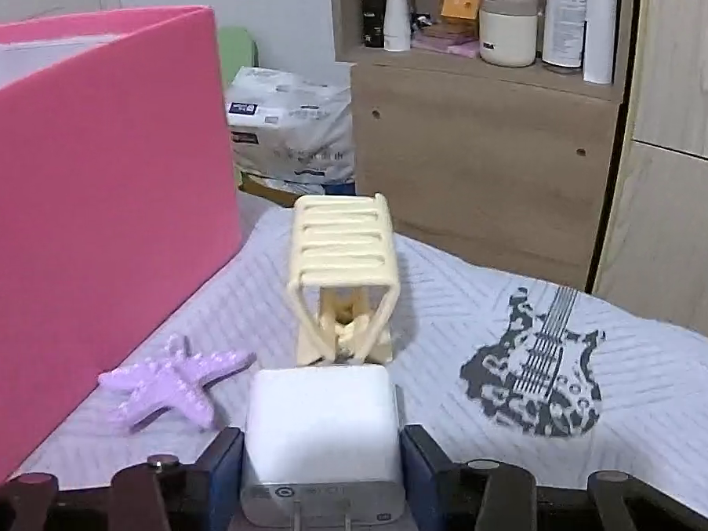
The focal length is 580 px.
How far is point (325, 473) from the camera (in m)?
0.12
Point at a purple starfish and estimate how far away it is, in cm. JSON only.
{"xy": [172, 380], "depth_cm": 18.6}
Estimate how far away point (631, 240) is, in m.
0.81
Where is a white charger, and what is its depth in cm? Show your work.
Pixel: (324, 430)
Opposite edges: (319, 367), (323, 526)
Span in the image = √((323 - 319)² + (526 - 367)²) = 159 px
Real span ≈ 3.7 cm
Depth = focal length · real span / span in the image = 580 · 3.7 / 159 = 13.5 cm
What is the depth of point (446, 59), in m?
0.87
